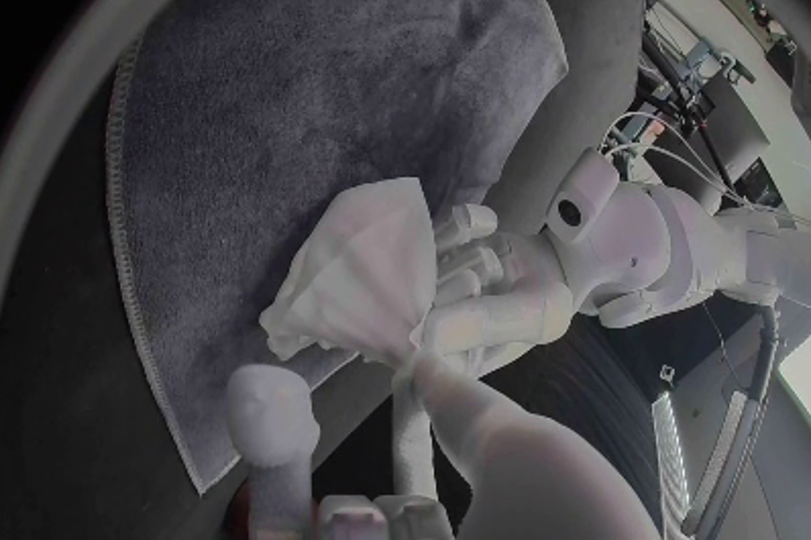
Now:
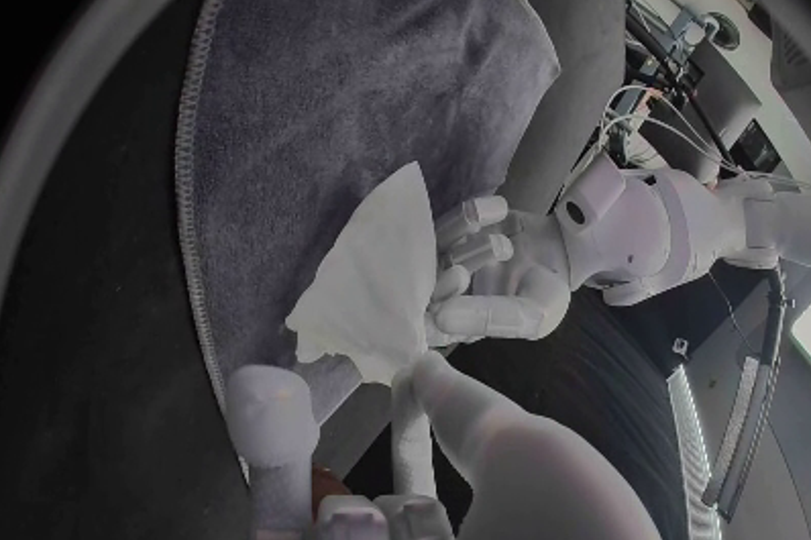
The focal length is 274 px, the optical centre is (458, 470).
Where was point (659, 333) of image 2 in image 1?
[645, 358]
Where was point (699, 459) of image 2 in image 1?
[680, 489]
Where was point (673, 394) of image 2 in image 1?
[656, 420]
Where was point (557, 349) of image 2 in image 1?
[544, 363]
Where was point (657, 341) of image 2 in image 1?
[643, 366]
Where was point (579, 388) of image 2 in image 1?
[563, 405]
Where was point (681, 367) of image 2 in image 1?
[666, 394]
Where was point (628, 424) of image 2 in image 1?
[610, 446]
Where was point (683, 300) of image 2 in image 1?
[673, 329]
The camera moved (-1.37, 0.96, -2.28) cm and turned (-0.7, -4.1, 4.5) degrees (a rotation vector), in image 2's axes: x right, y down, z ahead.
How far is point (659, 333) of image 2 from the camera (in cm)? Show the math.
In image 1: (645, 358)
Lens distortion: too large to triangulate
Estimated depth ~ 203.1 cm
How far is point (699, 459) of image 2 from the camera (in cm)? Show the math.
In image 1: (680, 489)
Lens distortion: too large to triangulate
Estimated depth ~ 155.7 cm
